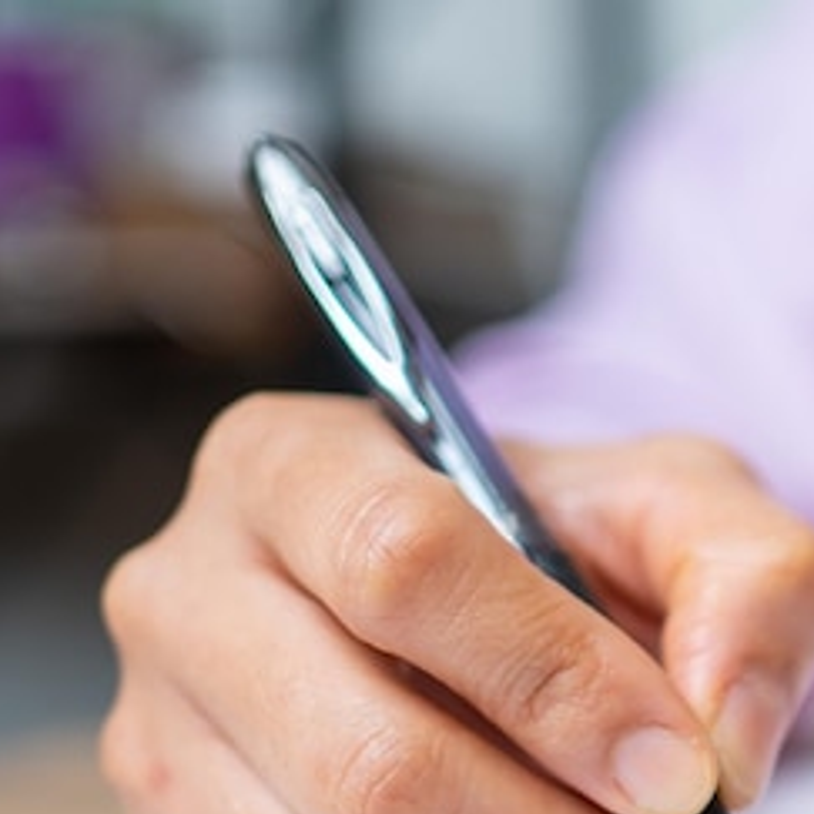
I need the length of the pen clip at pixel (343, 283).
4.8cm
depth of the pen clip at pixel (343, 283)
49.5cm
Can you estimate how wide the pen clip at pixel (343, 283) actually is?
0.9cm
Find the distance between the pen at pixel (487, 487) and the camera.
49.8cm
